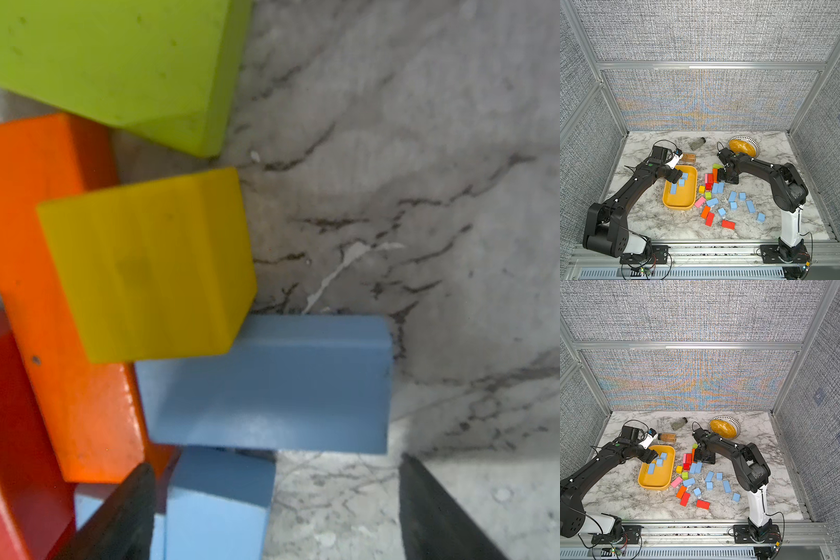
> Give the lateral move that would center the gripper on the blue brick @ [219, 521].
1.7 centimeters left
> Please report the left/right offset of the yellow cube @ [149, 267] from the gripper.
2.2 centimeters left
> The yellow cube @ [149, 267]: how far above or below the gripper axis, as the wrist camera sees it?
6.4 centimeters up
